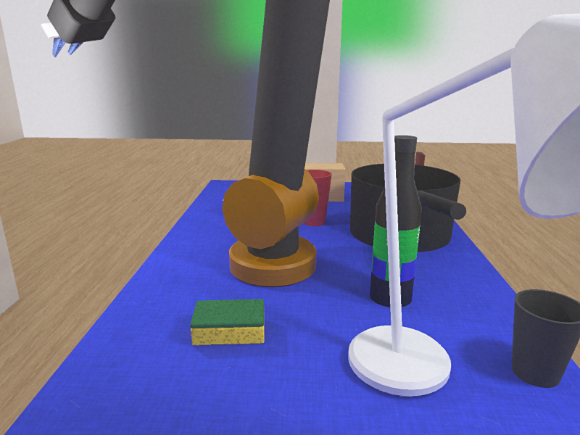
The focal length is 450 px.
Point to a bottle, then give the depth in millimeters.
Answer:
(405, 228), 585 millimeters

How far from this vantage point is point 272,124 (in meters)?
0.615

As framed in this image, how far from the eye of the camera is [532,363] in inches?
18.51

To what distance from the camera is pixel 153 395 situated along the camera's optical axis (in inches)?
18.24

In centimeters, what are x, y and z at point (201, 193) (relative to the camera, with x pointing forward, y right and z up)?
(113.4, -22.1, 6.1)

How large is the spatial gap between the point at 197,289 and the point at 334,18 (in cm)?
203.6

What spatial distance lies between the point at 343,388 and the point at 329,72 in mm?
2168

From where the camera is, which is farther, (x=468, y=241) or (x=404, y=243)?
(x=468, y=241)

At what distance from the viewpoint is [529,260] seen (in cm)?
221.5

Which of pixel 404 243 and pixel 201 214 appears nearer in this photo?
pixel 404 243

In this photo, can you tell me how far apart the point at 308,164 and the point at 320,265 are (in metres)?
0.390

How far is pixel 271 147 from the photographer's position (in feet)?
2.059

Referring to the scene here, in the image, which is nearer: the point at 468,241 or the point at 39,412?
the point at 39,412

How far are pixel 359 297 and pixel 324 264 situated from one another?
0.115 meters

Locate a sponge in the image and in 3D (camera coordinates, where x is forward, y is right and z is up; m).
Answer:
[228,322], at (0.536, -0.074, -0.124)

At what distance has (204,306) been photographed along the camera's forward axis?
1.868 ft

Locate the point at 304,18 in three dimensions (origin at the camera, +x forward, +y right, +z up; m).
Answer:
(0.562, 0.018, 0.248)

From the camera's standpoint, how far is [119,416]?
436 millimetres

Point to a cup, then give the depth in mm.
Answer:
(544, 337), 451 mm

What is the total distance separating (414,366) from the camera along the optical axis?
480 millimetres
